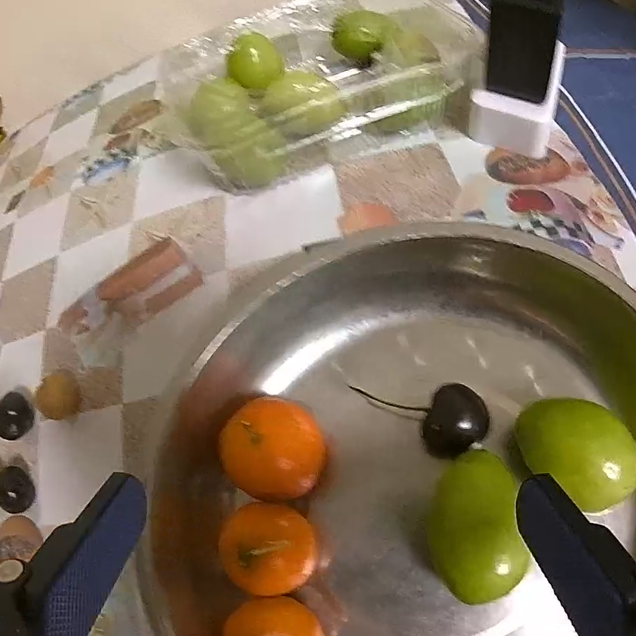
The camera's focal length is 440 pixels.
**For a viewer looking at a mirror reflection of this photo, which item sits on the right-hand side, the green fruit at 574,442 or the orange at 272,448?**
the orange

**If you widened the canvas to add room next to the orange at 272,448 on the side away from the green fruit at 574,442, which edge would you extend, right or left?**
left

